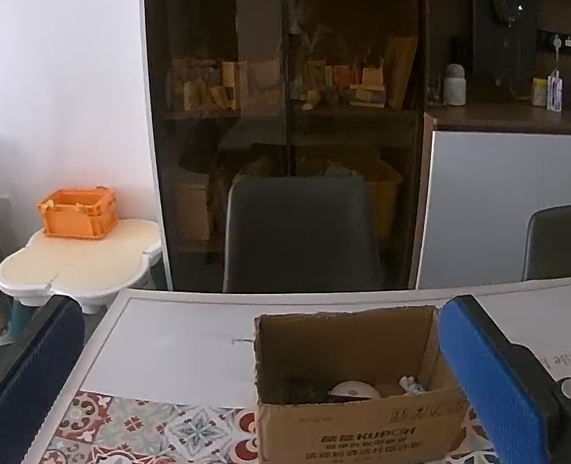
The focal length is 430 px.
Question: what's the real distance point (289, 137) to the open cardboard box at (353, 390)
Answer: Roughly 36.3in.

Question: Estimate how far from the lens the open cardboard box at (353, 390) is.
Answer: Roughly 21.3in.

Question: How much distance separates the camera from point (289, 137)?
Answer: Roughly 51.6in.

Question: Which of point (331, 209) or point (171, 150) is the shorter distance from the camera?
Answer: Point (331, 209).

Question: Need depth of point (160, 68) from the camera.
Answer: Roughly 47.4in.

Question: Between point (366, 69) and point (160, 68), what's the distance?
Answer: Roughly 25.1in.

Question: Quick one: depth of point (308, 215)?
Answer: Roughly 43.5in.

